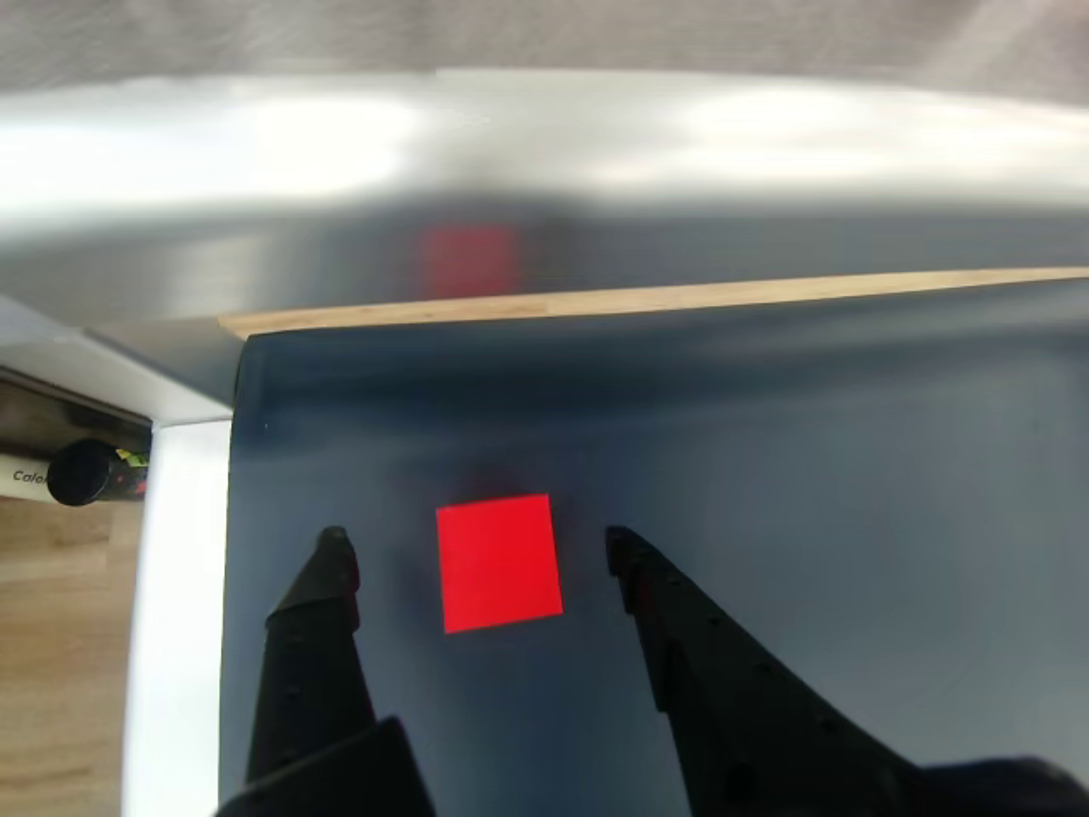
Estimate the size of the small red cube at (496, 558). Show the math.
Physical size ≈ 3.0 cm
Endpoints: (489, 501), (505, 624)
Size in pixels = √((505 - 489)² + (624 - 501)²) = 124 px
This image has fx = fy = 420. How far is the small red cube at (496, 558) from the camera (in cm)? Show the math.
Distance from the camera = focal length × physical size / size in pixels = 420 × 3.0 / 124 = 10.2 cm
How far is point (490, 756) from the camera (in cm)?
12.2
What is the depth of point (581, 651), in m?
0.132
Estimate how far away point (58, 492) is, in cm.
69.2
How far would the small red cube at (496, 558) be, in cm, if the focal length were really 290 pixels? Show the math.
Distance from the camera = focal length × physical size / size in pixels = 290 × 3.0 / 124 = 7.0 cm
